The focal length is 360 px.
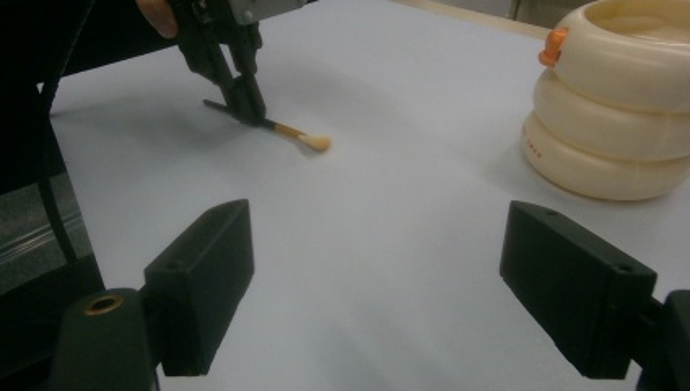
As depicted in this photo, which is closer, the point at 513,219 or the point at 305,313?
the point at 513,219

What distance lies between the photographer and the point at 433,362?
171 mm

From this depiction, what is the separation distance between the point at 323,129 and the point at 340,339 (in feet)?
0.64

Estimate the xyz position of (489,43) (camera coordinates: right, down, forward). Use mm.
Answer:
(176, -186, 429)

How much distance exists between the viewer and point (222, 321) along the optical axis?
0.08 metres

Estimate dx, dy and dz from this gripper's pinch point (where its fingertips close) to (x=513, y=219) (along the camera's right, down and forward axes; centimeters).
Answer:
(3.7, 0.0, -1.6)

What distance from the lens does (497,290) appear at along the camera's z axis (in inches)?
7.70

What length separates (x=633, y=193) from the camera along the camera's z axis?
21.8 cm

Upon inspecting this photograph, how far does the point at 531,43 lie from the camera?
42.1 centimetres

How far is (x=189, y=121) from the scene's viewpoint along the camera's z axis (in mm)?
346

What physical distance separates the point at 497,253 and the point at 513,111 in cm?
16.5

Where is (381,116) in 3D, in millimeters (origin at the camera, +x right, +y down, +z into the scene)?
(34, -73, 330)

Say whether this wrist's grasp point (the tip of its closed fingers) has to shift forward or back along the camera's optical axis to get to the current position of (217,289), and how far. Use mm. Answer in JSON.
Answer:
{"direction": "back", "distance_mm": 38}

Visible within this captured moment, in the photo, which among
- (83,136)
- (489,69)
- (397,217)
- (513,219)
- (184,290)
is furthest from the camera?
(489,69)

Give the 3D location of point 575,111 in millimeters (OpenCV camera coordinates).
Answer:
(137, -50, 209)

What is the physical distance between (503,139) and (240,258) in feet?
0.87

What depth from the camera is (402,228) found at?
0.23 metres

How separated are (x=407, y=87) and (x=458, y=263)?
0.22 m

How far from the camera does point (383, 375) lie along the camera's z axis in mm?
169

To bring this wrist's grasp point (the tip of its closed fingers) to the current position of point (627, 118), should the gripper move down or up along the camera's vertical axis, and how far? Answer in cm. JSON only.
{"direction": "up", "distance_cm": 4.9}

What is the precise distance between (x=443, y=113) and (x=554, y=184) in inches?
4.64

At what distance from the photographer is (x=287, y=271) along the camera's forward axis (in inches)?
8.47

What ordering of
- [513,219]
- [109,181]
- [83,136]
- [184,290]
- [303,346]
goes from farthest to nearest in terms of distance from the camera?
[83,136] → [109,181] → [303,346] → [513,219] → [184,290]

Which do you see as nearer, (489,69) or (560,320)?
(560,320)

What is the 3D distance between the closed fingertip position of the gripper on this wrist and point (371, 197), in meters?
0.14

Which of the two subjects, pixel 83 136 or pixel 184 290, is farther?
pixel 83 136

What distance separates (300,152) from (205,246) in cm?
23.2
